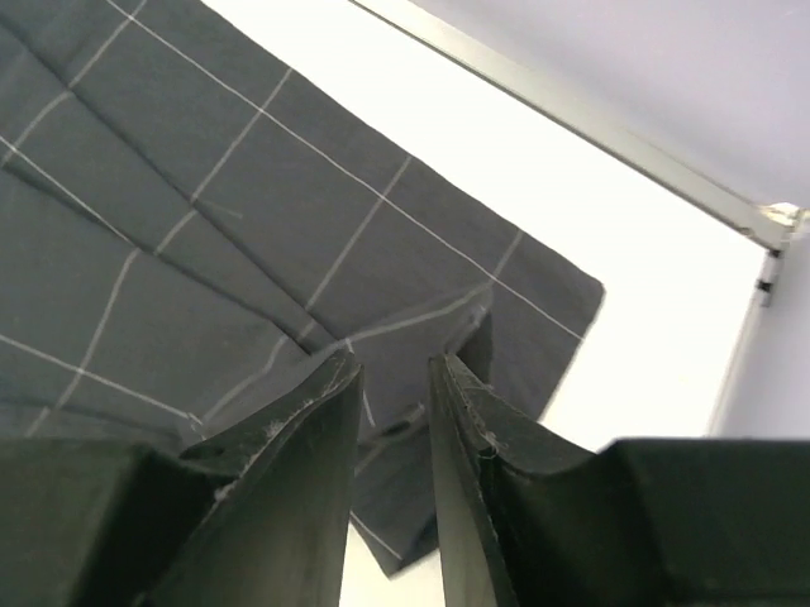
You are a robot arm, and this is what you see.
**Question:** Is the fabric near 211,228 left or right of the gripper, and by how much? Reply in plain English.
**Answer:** With respect to the gripper tips, the lateral displacement of the fabric near 211,228 is 10.6 cm to the left.

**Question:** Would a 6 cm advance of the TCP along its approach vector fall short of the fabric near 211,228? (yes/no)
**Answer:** Yes.

